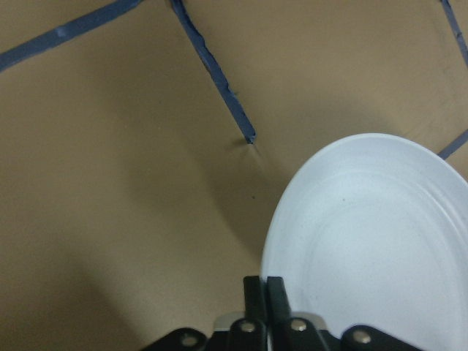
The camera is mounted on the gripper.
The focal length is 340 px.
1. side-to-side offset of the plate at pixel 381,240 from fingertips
7.5 centimetres to the right
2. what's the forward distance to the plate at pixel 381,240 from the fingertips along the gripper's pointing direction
4.7 centimetres
